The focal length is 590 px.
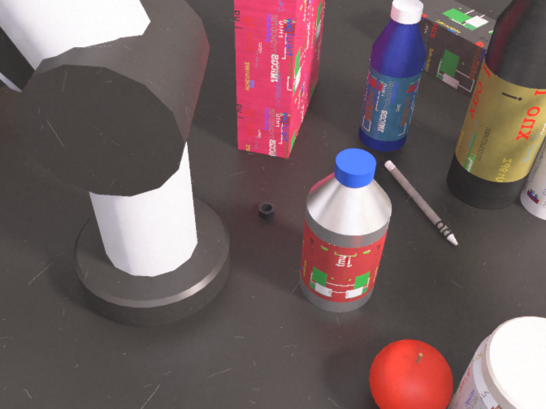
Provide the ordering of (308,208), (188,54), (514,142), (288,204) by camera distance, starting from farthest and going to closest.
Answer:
1. (288,204)
2. (514,142)
3. (308,208)
4. (188,54)

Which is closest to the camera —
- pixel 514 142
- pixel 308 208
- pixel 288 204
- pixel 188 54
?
pixel 188 54

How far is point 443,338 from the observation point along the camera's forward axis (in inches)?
19.82

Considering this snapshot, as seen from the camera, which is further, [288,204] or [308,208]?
[288,204]

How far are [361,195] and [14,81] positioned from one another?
27.4 cm

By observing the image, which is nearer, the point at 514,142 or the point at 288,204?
the point at 514,142

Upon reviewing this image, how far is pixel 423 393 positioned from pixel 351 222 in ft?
0.432

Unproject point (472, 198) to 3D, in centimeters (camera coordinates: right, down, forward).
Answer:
(20.7, -0.6, 61.0)

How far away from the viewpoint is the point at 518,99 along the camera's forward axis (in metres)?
0.517

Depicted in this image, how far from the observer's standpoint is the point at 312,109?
28.75 inches

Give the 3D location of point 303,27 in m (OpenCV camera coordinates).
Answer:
(0.031, -0.178, 0.592)

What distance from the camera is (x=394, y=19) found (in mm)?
581

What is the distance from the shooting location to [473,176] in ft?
1.947

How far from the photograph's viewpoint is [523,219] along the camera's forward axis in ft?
1.985

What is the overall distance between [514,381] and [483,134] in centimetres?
26.9

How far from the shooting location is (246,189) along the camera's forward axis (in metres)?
0.627

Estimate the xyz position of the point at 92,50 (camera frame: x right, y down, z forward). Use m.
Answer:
(-0.106, -0.090, 0.345)

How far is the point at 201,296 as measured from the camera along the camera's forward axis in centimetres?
50.3

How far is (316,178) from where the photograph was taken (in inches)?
25.27

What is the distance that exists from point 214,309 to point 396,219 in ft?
0.690

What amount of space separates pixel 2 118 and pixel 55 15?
1.378 feet

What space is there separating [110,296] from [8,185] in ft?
0.730

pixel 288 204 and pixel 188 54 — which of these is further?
pixel 288 204
